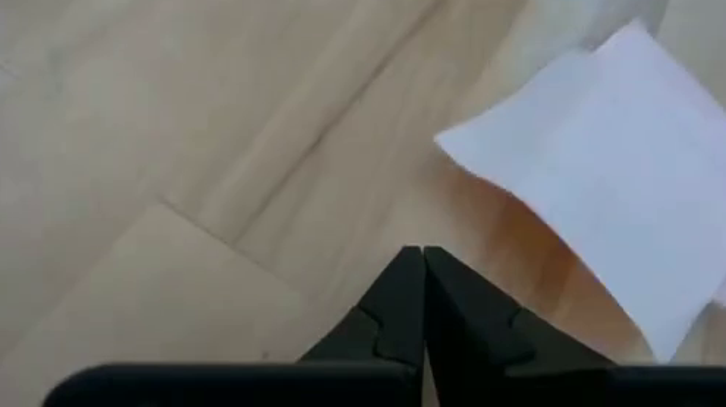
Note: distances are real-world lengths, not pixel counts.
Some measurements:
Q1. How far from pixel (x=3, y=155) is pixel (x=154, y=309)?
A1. 5.0 cm

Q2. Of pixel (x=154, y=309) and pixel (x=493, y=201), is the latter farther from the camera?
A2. Yes

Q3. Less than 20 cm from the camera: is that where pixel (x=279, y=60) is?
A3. Yes

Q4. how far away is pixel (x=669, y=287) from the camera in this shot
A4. 12.3 cm

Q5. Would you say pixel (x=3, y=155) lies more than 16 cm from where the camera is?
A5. No

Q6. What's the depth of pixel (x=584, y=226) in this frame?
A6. 12.4 cm

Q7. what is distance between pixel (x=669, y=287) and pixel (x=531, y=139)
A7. 5.3 cm

